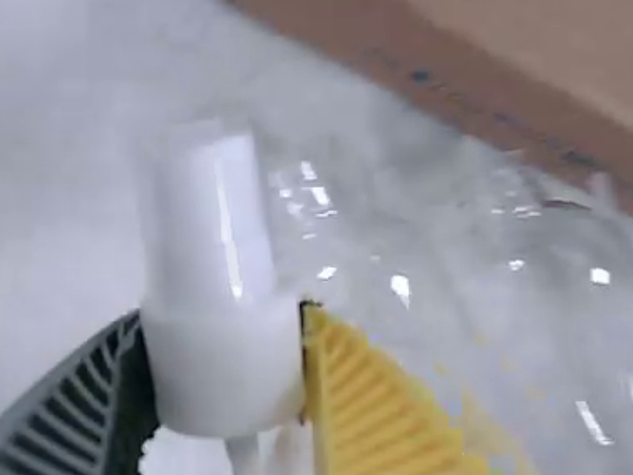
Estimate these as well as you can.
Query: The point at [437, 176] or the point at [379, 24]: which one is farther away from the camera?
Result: the point at [437, 176]
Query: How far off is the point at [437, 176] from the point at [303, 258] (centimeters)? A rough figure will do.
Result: 4 centimeters
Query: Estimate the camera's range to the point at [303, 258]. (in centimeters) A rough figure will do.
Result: 19 centimeters
